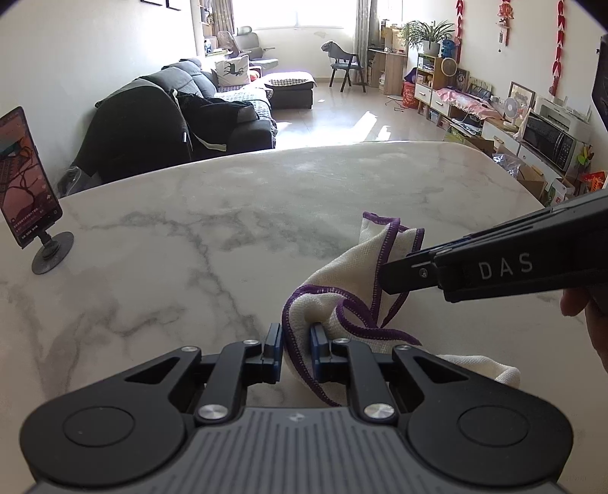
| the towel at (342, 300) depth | 0.146 metres |
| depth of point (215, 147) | 1.001 metres |
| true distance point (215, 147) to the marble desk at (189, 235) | 0.847 metres |
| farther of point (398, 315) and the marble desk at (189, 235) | The marble desk at (189, 235) |
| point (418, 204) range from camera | 0.314 metres |
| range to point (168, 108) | 0.833 metres |
